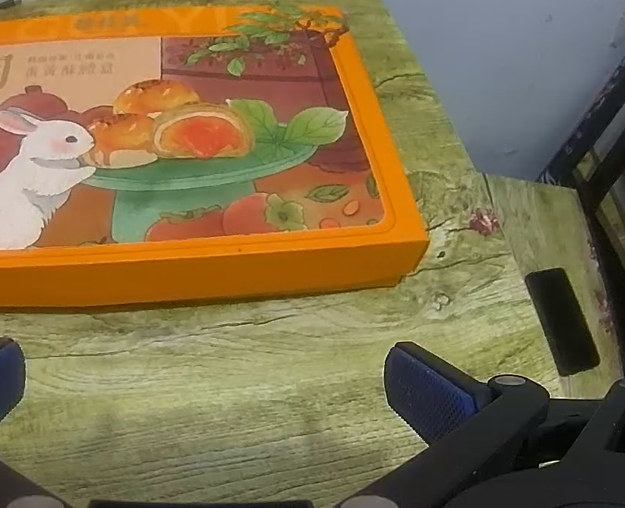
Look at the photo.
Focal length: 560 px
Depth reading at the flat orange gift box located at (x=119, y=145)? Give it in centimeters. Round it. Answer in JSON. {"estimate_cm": 35}
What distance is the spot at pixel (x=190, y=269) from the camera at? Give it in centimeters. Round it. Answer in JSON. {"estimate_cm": 32}
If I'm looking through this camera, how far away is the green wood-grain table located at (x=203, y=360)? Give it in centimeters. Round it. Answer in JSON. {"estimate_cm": 34}
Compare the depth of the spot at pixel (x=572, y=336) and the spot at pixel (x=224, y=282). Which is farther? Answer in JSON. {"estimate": "spot at pixel (x=572, y=336)"}
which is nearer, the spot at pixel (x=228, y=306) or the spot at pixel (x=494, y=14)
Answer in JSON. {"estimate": "spot at pixel (x=228, y=306)"}
